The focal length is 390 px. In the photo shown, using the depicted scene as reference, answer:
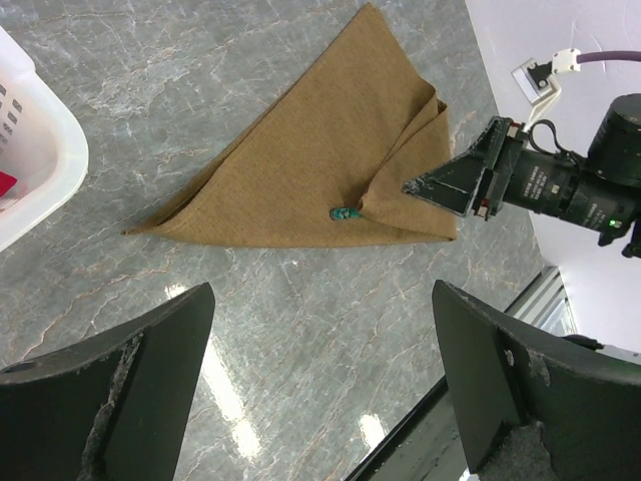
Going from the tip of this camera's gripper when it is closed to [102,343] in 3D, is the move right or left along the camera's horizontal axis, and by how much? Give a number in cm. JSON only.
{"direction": "left", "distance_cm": 5.0}

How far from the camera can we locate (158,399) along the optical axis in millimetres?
101

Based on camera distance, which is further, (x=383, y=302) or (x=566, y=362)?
(x=383, y=302)

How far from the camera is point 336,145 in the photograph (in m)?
0.474

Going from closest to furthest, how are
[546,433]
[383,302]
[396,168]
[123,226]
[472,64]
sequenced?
[546,433] → [123,226] → [383,302] → [396,168] → [472,64]

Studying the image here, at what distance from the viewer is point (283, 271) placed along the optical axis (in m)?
0.413

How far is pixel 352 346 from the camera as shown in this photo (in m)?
0.456

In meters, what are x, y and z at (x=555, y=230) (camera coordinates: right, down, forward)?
(0.463, -0.022, 0.787)

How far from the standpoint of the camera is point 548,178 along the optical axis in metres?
0.363

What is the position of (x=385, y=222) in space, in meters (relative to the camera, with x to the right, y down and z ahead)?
(0.072, -0.023, 0.483)

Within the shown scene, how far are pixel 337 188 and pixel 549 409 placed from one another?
40.7 cm

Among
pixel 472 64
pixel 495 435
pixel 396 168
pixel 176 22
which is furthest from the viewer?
pixel 472 64

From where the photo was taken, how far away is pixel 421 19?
61.7cm

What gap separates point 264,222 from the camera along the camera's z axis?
0.394 m

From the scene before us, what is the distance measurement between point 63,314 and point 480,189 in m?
0.380

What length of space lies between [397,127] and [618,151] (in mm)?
288

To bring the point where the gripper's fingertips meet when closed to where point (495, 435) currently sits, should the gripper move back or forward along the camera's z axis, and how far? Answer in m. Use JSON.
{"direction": "back", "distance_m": 0.054}

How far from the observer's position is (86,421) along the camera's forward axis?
72mm

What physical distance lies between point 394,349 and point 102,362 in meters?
0.454

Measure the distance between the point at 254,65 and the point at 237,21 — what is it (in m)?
0.048

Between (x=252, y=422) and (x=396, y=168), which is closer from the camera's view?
(x=252, y=422)

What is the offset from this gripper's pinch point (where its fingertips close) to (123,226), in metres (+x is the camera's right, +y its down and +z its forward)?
(-0.166, -0.031, 0.174)

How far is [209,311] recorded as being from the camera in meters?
0.145

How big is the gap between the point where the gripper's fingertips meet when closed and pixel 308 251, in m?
0.286

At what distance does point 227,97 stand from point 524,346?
1.248 ft

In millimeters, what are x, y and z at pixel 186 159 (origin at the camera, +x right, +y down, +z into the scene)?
(-129, -76, 362)

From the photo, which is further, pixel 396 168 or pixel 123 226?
pixel 396 168
